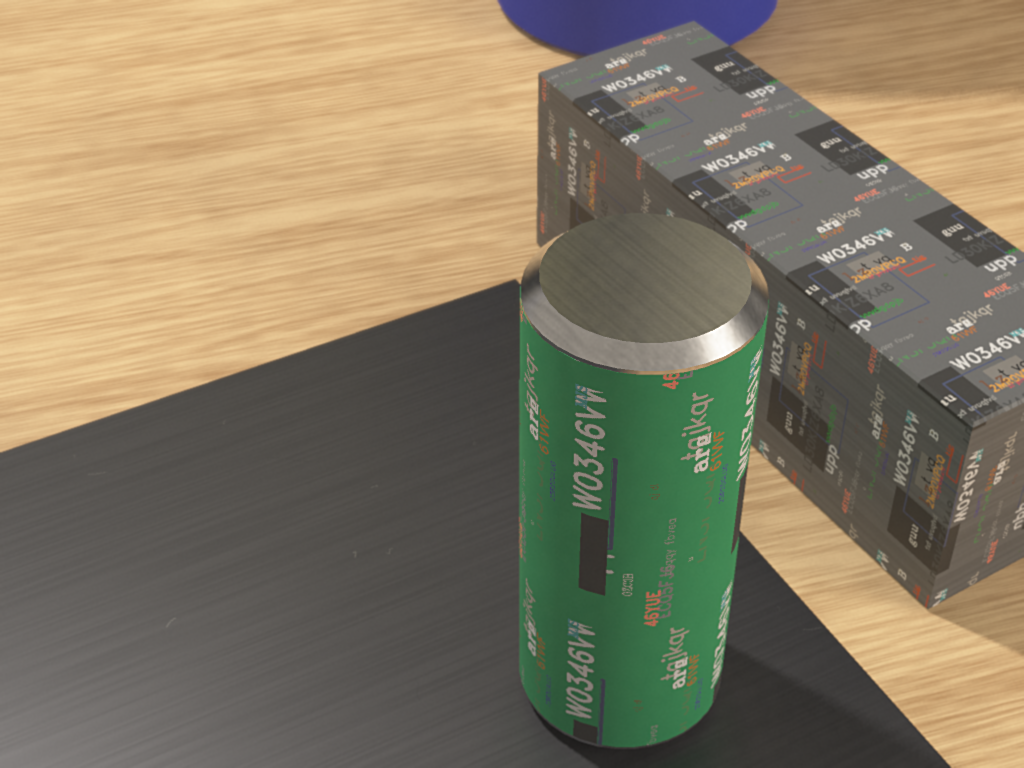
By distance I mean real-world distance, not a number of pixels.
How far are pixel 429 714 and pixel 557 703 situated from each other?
0.037 metres

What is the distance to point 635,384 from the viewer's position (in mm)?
337

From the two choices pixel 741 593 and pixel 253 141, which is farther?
pixel 253 141

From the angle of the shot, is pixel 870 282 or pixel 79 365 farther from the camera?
pixel 79 365

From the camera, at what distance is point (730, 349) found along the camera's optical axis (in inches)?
13.34

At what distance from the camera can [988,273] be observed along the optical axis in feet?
1.500

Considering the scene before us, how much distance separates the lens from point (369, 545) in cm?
47.6

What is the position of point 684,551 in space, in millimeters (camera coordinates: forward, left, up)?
(373, -39, -38)

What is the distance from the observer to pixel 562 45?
0.679 m

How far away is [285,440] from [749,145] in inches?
6.61

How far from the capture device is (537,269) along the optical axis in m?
0.354

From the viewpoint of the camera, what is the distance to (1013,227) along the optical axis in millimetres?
592

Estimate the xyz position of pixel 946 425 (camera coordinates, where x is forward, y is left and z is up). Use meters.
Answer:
(0.421, -0.110, -0.011)

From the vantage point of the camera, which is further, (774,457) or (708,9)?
(708,9)

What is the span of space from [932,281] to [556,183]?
0.147 meters

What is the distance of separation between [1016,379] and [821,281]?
60mm

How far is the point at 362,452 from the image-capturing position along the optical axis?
0.505 meters
